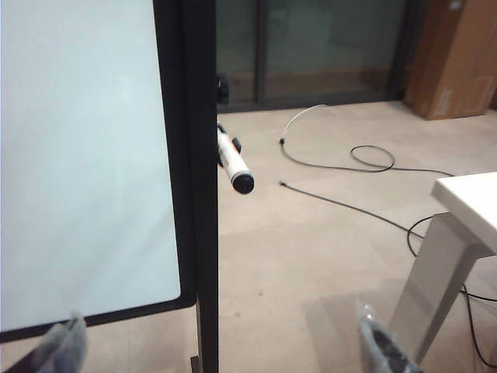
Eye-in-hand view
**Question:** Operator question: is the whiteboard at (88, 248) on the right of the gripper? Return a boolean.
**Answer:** false

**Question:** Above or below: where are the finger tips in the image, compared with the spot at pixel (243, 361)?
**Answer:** above

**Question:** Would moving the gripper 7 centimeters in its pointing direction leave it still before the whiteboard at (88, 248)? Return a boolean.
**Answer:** true

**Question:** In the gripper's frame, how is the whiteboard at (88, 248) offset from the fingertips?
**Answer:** left 13.4 centimeters, down 12.1 centimeters, forward 16.4 centimeters

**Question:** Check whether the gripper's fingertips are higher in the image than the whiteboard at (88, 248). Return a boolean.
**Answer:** false

